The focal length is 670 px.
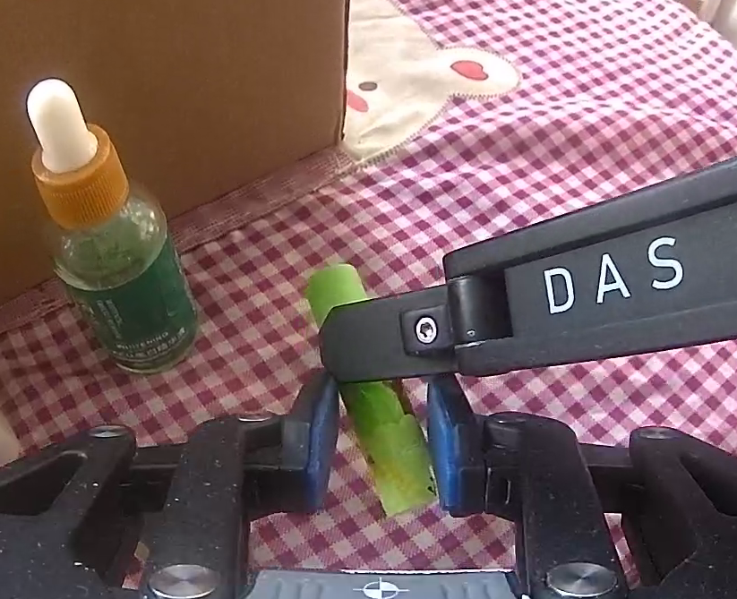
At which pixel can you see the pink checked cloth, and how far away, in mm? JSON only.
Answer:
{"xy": [606, 86], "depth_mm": 267}

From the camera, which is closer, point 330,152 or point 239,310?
point 239,310

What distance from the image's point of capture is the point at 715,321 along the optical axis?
0.226 ft

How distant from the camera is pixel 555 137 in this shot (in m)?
0.241

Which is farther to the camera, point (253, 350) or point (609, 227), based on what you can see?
point (253, 350)

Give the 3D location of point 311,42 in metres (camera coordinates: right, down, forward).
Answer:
(-0.018, -0.077, 0.192)

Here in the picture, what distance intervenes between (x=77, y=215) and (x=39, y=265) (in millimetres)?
74

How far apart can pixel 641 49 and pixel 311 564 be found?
0.262m

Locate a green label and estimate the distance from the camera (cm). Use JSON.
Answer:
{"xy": [140, 306], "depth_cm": 16.2}

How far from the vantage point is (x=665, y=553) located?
0.079 meters

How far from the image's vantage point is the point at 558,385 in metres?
0.193

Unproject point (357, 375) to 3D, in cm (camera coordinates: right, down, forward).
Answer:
(-0.2, 1.6, 14.2)

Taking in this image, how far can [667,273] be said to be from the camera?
73 mm

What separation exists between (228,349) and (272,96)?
0.258 ft

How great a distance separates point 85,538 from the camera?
7.5 cm

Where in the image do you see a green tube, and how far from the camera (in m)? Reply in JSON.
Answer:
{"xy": [390, 445], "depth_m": 0.147}

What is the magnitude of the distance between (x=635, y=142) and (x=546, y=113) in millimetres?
37

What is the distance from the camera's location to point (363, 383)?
14.4cm

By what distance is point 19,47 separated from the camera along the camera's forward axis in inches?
5.36

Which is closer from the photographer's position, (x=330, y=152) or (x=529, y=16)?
(x=330, y=152)
